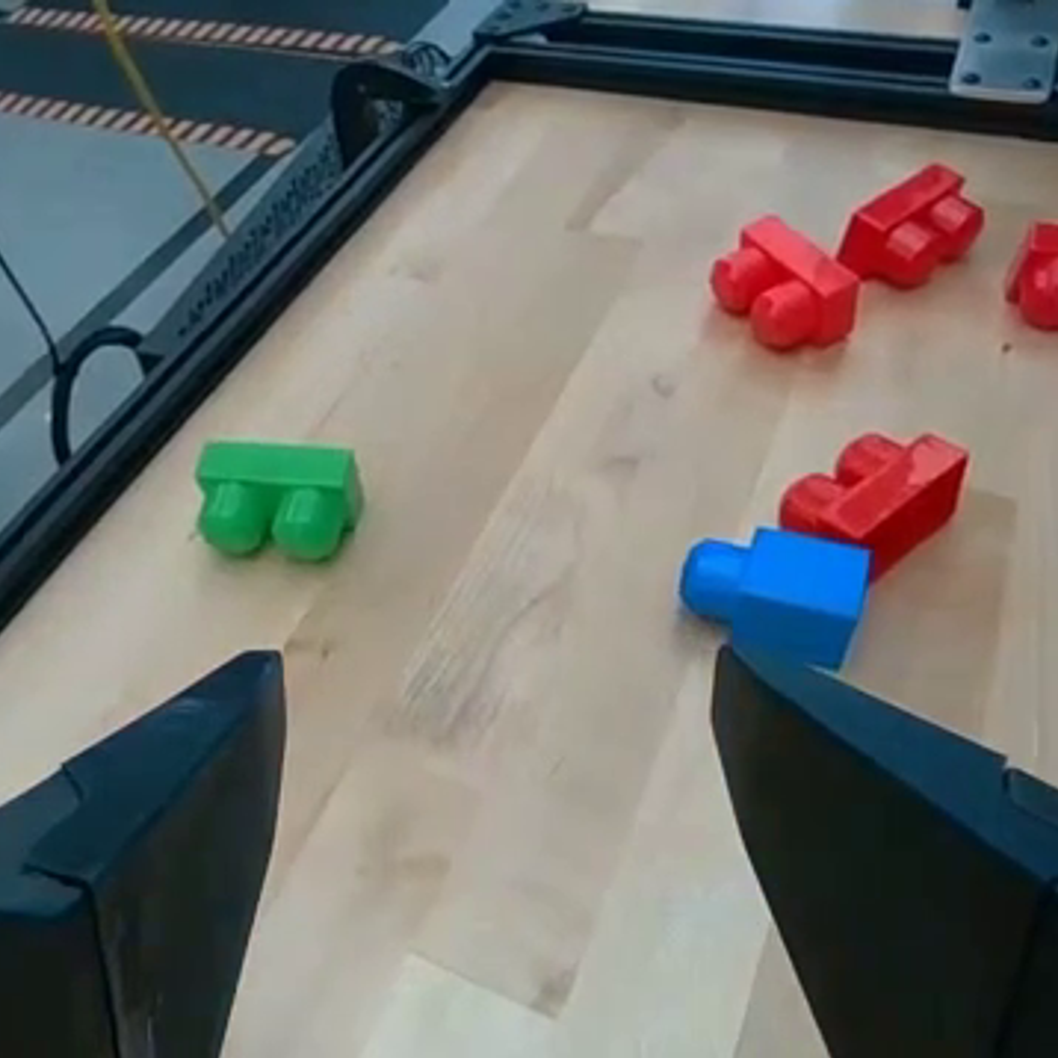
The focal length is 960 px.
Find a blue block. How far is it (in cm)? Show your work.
Position in the image: (778, 589)
Opposite edges: (685, 571), (860, 611)
Size in the image = sqrt((860 - 685)**2 + (611 - 571)**2) = 180 px
Real size ~ 5.8 cm
Depth = focal length * real size / size in the image = 960 * 5.8 / 180 = 30.9 cm
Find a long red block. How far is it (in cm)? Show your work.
Position in the image: (885, 503)
Opposite edges: (844, 449), (917, 546)
Size in the image = sqrt((917 - 844)**2 + (546 - 449)**2) = 121 px
Real size ~ 4.5 cm
Depth = focal length * real size / size in the image = 960 * 4.5 / 121 = 35.7 cm
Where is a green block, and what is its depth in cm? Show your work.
Position in the image: (279, 489)
Opposite edges: (203, 496), (363, 505)
Size in the image = sqrt((363 - 203)**2 + (505 - 496)**2) = 160 px
Real size ~ 6.5 cm
Depth = focal length * real size / size in the image = 960 * 6.5 / 160 = 39.0 cm
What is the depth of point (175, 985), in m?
0.074
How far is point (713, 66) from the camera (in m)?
0.598
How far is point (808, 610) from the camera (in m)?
0.316
